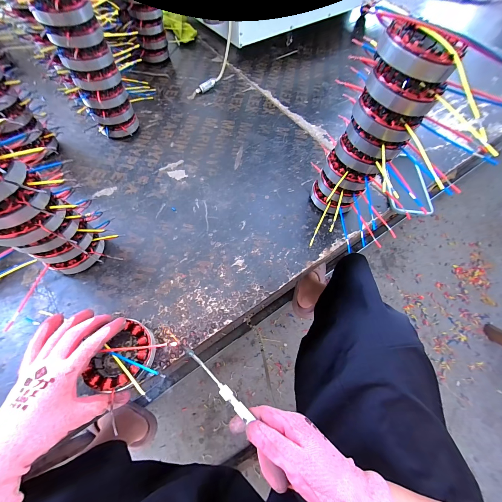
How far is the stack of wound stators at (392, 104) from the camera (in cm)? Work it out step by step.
Endpoints: (422, 30), (331, 212)
Real span ~ 31.8 cm
Span in pixels = sqrt((422 - 331)**2 + (212 - 30)**2) = 203 px
Focal length ~ 230 px
Distance = focal length * real span / span in pixels = 230 * 31.8 / 203 = 36.0 cm
